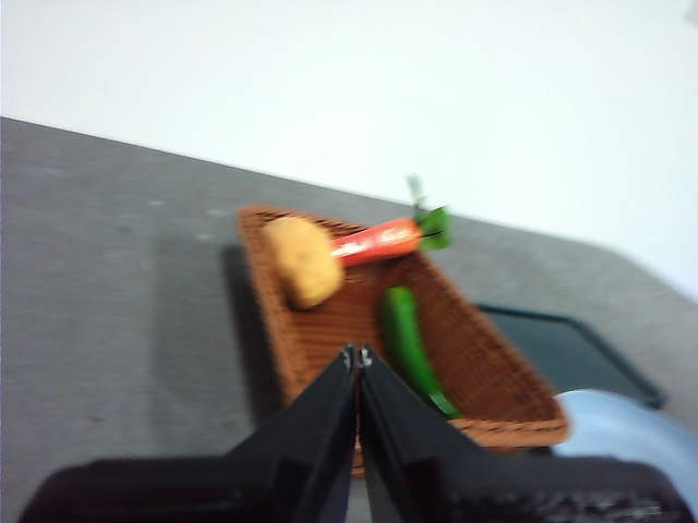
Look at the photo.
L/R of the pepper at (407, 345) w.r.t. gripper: Right.
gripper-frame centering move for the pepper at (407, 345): Right 3.9 centimetres / down 12.4 centimetres.
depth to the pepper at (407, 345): 38.4 centimetres.
